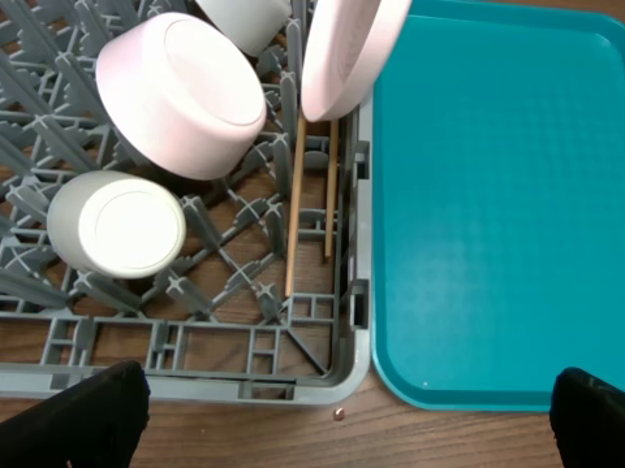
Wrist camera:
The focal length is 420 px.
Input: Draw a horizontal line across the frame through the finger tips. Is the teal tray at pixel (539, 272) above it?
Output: yes
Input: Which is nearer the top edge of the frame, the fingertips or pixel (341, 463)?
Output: the fingertips
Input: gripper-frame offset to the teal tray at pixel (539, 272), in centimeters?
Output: right 16.5, down 11.9, forward 24.7
